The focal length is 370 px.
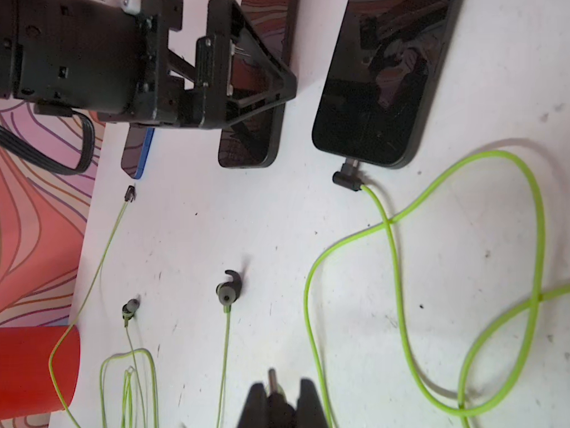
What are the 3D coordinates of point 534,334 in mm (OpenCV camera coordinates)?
(91, 41, 140)

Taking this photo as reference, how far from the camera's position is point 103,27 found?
19.9cm

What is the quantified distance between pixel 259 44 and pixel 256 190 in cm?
9.8

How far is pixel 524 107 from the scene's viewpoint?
5.94 inches

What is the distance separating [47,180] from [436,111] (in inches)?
25.51

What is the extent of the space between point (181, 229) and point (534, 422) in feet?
0.981

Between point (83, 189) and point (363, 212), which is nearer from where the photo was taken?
point (363, 212)

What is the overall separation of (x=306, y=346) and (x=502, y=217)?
0.125m

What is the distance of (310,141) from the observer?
0.246 meters

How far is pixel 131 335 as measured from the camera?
1.344ft

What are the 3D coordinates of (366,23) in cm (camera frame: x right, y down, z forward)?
(4.8, -10.5, 21.3)

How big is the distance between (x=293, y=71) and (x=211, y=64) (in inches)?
3.18

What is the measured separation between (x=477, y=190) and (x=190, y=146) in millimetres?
286

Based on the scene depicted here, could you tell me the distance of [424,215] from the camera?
0.584ft

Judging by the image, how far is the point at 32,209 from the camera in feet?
2.011

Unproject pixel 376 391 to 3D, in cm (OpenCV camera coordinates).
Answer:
(4.4, 7.9, 18.5)

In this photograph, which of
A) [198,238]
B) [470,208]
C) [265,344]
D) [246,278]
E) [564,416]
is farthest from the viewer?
[198,238]

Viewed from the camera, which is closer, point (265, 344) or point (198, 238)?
point (265, 344)

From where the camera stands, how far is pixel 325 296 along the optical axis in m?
0.217

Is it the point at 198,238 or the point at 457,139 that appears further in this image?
the point at 198,238

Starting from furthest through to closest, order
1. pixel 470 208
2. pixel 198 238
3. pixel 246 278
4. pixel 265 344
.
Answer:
1. pixel 198 238
2. pixel 246 278
3. pixel 265 344
4. pixel 470 208

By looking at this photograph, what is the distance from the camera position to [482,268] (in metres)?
0.156

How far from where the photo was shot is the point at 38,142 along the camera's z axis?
613mm
